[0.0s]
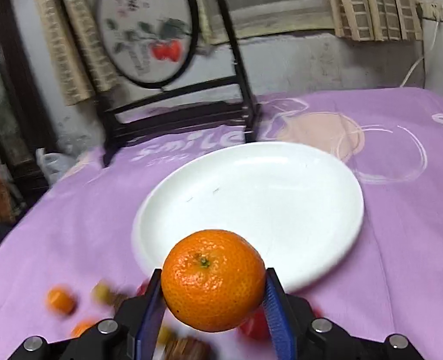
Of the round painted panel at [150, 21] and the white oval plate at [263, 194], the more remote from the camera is the round painted panel.
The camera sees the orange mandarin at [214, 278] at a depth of 9.4cm.
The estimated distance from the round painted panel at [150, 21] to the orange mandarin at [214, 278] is 49.5cm.
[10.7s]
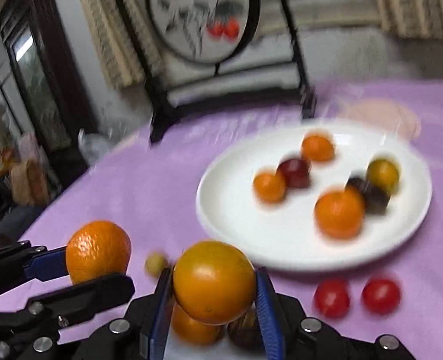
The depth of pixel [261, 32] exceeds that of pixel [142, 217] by 63.1cm.
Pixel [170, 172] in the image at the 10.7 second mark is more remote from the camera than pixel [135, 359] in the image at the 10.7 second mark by 37.4cm.
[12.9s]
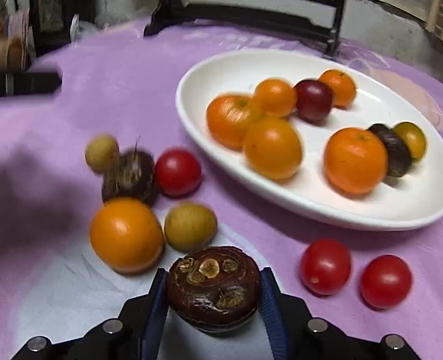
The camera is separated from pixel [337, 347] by 6.2cm.
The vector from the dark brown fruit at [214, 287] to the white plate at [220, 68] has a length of 22.5cm.
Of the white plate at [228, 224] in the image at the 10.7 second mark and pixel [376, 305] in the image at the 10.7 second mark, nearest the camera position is pixel [376, 305] in the image at the 10.7 second mark.
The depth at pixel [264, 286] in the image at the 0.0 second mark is 10.2cm.
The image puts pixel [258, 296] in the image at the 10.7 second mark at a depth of 10.7cm.
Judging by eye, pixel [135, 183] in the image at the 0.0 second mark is 45.1cm from the camera.
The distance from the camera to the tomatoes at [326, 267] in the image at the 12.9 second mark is 11.7cm.
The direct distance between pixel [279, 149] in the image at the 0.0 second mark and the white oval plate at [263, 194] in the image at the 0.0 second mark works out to 7.9cm.
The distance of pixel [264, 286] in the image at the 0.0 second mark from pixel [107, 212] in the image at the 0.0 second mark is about 35.9cm.
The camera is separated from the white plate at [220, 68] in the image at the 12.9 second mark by 26.0cm.
